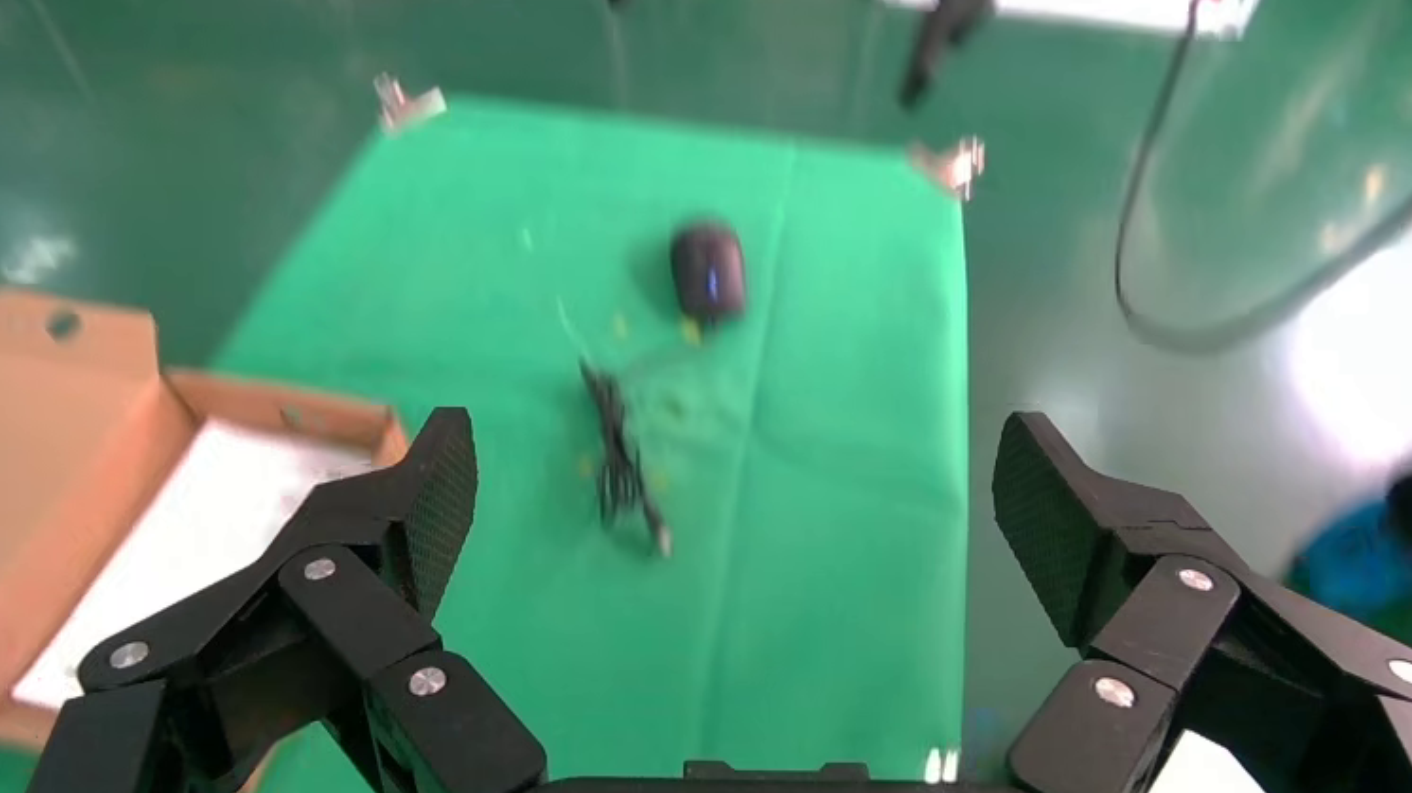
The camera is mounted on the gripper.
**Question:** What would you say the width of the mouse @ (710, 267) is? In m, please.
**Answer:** 0.053

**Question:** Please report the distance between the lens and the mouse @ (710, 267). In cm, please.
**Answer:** 61.6

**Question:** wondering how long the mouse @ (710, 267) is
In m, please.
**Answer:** 0.085

